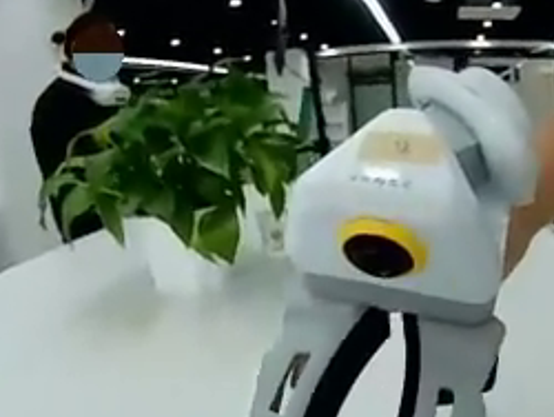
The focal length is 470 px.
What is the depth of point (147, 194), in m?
0.581
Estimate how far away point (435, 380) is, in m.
0.159
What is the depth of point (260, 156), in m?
0.624
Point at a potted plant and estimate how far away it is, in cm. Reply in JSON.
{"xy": [180, 160], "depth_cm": 58.5}
